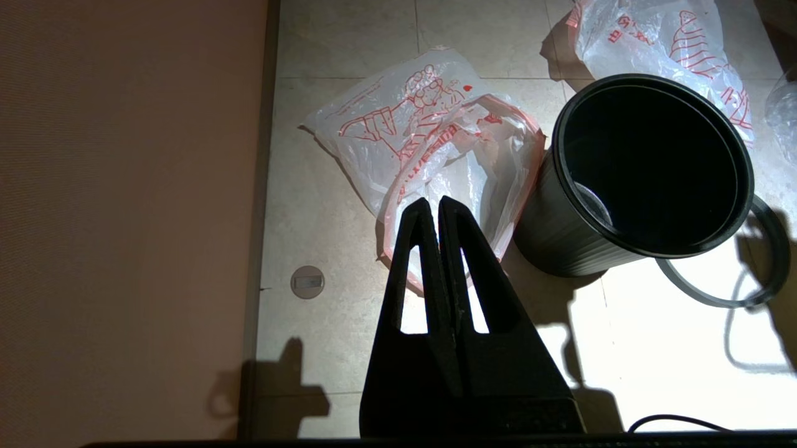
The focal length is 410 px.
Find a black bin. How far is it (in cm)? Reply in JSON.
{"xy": [643, 193], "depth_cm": 70.4}
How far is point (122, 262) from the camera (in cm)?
35.3
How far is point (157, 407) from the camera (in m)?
0.41
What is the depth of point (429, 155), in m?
0.76
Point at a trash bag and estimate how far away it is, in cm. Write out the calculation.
Pixel: (427, 139)
Endpoints: (367, 206), (525, 114)
Span in the image = √((525 − 367)² + (206 − 114)²) = 183 px
Actual span ≈ 32.8 cm
Depth = focal length × actual span ÷ span in the image = 410 × 32.8 ÷ 183 = 73.5 cm
